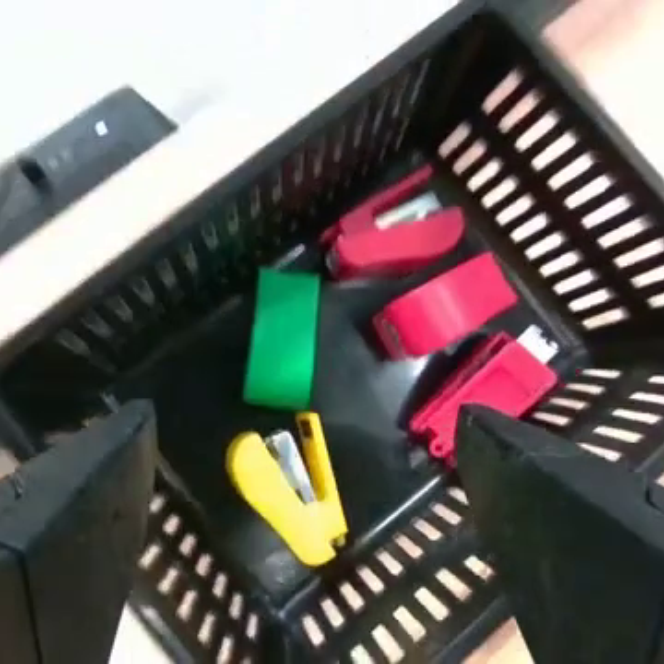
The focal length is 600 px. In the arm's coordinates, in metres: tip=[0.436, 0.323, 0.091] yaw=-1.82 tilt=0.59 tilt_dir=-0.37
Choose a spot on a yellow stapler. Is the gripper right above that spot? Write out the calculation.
Yellow stapler: at (288, 497)
Going straight down, the gripper lands at: (279, 455)
Error right in the picture ~ 0.002 m
Error up in the picture ~ -0.011 m
Picture right, in the arm's axes = (cos(yaw), sin(yaw)) = (cos(-1.82), sin(-1.82)) = (-0.247, -0.969)
Picture up, in the arm's axes = (-sin(yaw), cos(yaw)) = (0.969, -0.247)
Move = error right * picture right + error up * picture up = 0.002 * (-0.247, -0.969) + (-0.011) * (0.969, -0.247) = (-0.011, 0.001) m
Goal = tip + move = (0.436, 0.323) + (-0.011, 0.001) = (0.425, 0.324) m
Distance to move = sqrt((-0.011)**2 + 0.001**2) = 0.011 m
Lined up (within 0.02 m)? 0.011 < 0.02, so yes
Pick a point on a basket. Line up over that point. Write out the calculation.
Basket: at (620, 242)
Going straight down, the gripper lands at: (279, 455)
Error right in the picture ~ 0.089 m
Error up in the picture ~ 0.053 m
Picture right, in the arm's axes = (cos(yaw), sin(yaw)) = (cos(-1.82), sin(-1.82)) = (-0.247, -0.969)
Picture up, in the arm's axes = (-sin(yaw), cos(yaw)) = (0.969, -0.247)
Move = error right * picture right + error up * picture up = 0.089 * (-0.247, -0.969) + 0.053 * (0.969, -0.247) = (0.029, -0.099) m
Goal = tip + move = (0.436, 0.323) + (0.029, -0.099) = (0.465, 0.224) m
Distance to move = sqrt(0.029**2 + (-0.099)**2) = 0.103 m
Lined up already (within 0.02 m)? 0.103 >= 0.02, so no
